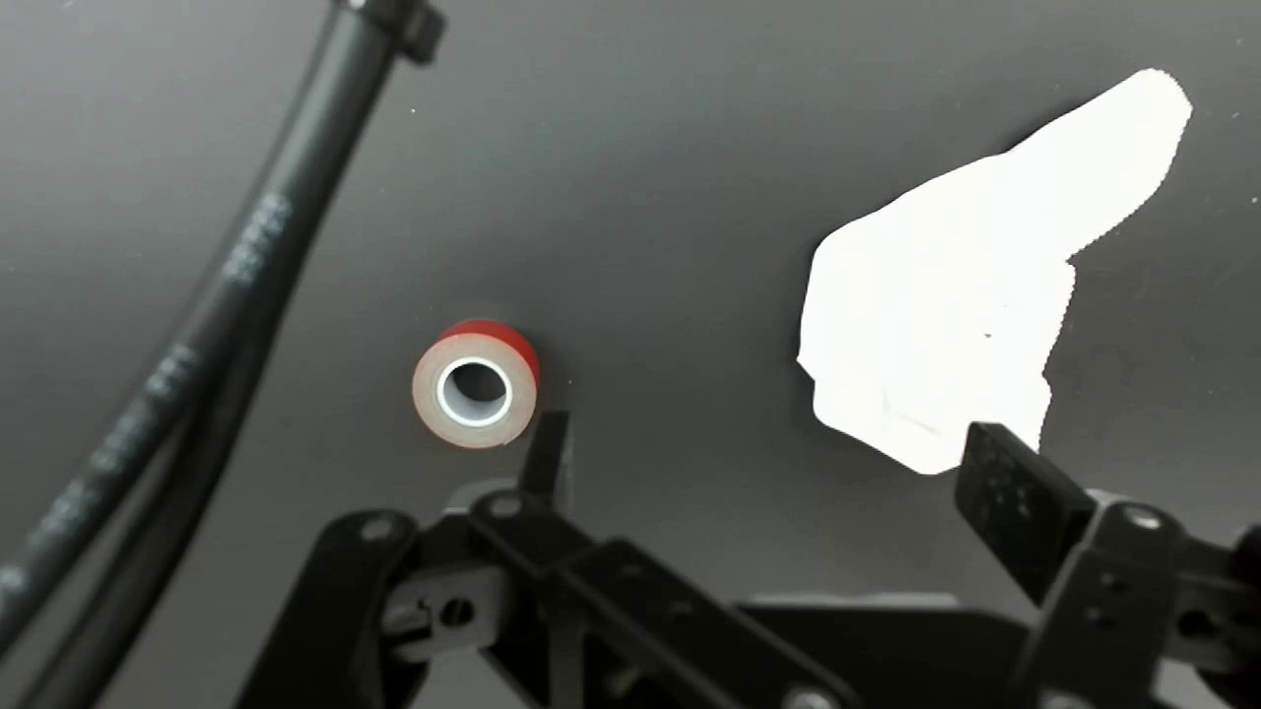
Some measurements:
Give me the range from the camera to the red tape roll seen at (x=475, y=424). I need it in metres. Answer: 0.313
I'm wondering whether the red tape roll seen at (x=475, y=424) is less wide than 0.02 meters. Answer: No
